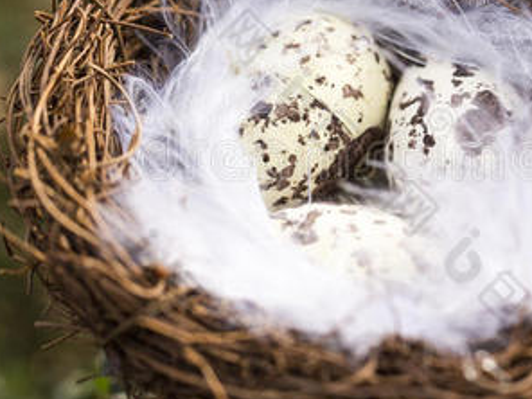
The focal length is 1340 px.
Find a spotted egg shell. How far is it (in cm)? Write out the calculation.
Pixel: (315, 105)
Opposite edges: (279, 207), (342, 20)
Span in the image = sqrt((342 - 279)**2 + (207 - 20)**2) = 197 px
Physical span ~ 3.1 cm
Depth = focal length * physical span / span in the image = 1340 * 3.1 / 197 = 21.1 cm
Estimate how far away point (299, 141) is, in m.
0.208
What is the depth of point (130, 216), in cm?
17.9
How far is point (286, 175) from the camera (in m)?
0.208
